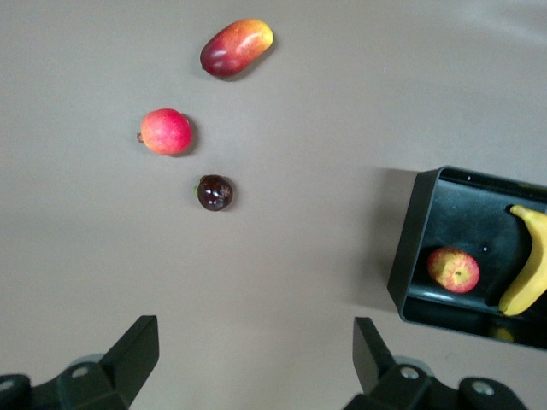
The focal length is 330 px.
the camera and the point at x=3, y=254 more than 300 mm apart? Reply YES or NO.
YES
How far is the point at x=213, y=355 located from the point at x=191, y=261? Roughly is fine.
Approximately 189 mm
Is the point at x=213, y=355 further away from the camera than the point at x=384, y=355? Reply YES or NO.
YES
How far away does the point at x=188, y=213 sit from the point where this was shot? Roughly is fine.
Approximately 598 mm
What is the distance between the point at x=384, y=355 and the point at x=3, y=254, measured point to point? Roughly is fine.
Approximately 751 mm
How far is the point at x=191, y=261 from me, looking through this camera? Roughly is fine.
Approximately 610 mm
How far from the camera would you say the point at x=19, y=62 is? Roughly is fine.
Approximately 574 mm
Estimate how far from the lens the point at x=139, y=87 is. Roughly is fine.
Approximately 572 mm
